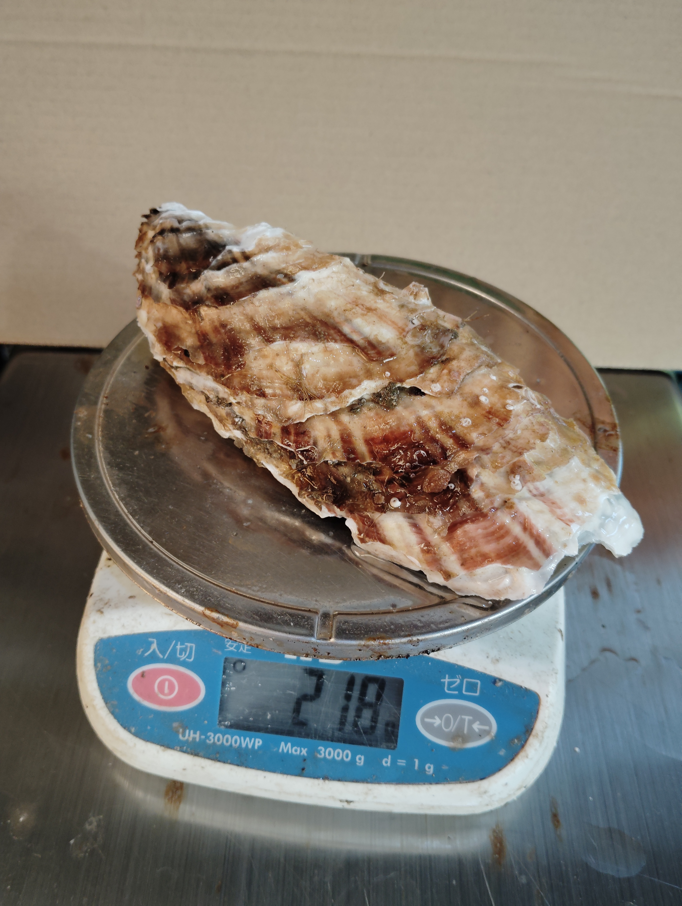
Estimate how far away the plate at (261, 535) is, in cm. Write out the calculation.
Endpoints: (71, 456), (619, 456)
True span ≈ 17.5 cm
Span in pixels = 619 - 71 = 548 px
Focal length ≈ 760 px
Distance from the camera = focal length · true span / span in pixels = 760 · 17.5 / 548 = 24.3 cm
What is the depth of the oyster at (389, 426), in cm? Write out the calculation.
Endpoints: (149, 211), (563, 559)
True span ≈ 15.8 cm
Span in pixels = √((563 - 149)² + (559 - 211)²) = 541 px
Distance from the camera = focal length · true span / span in pixels = 760 · 15.8 / 541 = 22.2 cm
